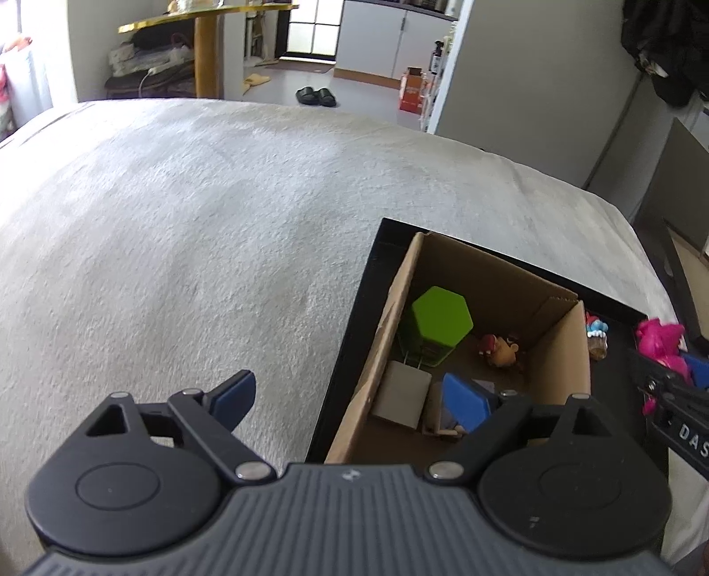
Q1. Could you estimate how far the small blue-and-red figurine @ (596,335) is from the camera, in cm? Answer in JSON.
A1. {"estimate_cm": 30.9}

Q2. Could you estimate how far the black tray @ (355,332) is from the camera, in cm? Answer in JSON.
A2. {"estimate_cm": 28.0}

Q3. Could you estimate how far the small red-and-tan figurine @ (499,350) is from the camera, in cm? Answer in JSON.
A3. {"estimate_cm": 26.3}

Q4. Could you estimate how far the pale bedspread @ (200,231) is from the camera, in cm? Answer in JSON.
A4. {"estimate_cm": 35.2}

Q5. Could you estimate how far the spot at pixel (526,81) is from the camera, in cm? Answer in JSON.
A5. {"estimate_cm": 110.9}

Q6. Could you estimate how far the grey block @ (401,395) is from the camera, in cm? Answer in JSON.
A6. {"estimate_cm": 23.6}

